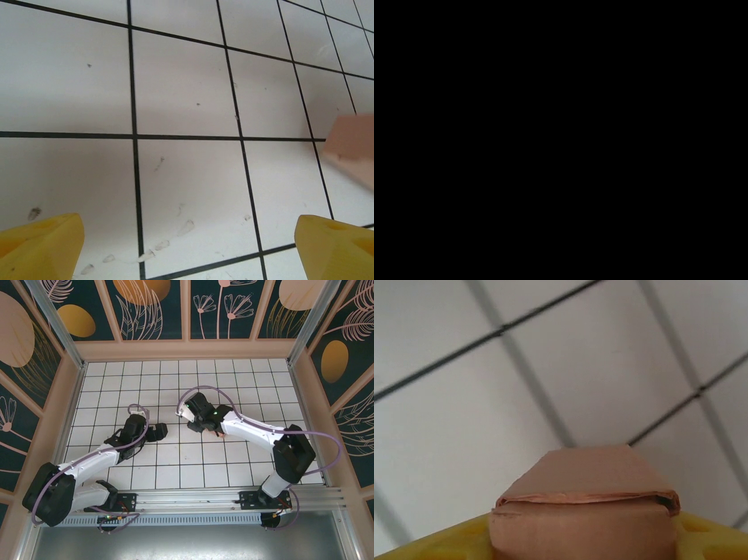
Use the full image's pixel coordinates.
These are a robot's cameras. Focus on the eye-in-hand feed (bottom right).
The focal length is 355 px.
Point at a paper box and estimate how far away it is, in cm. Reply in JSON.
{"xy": [585, 490], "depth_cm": 8.0}
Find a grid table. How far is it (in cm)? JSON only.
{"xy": [585, 360], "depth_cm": 21.7}
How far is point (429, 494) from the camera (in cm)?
18.3
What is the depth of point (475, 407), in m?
0.193
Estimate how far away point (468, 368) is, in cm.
19.2
